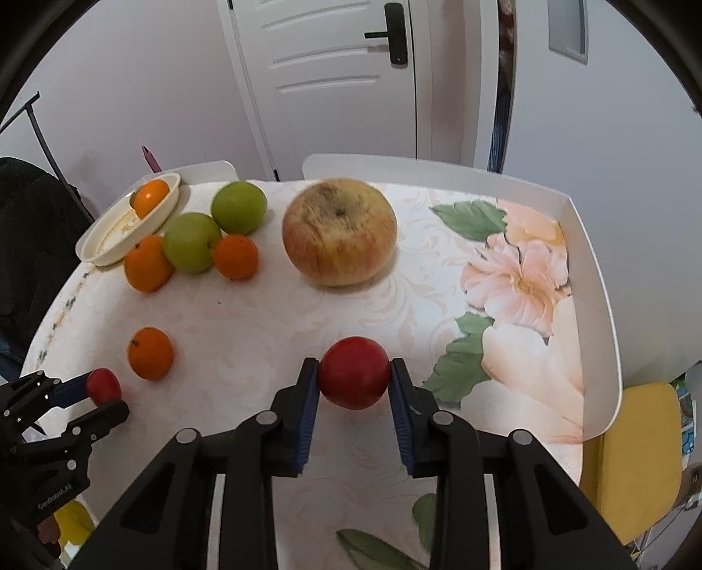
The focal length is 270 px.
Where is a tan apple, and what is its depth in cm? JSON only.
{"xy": [340, 228], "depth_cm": 13.9}
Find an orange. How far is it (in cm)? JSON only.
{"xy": [147, 268], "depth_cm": 18.5}
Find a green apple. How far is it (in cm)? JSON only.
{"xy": [191, 238], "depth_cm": 18.2}
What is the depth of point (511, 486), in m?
0.05
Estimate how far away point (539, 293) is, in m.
0.16
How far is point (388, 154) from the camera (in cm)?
103.1
